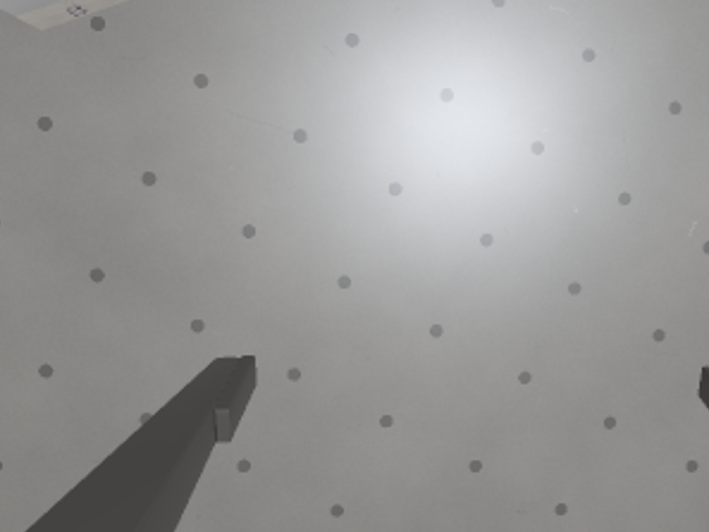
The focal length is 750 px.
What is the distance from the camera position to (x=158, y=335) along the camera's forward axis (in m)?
0.208

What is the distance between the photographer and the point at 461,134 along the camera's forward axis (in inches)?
8.01

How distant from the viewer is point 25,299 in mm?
207

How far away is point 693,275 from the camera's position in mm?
208

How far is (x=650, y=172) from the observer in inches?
8.08

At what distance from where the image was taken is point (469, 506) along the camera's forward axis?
0.215 metres

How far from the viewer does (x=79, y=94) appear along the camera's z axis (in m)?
0.201
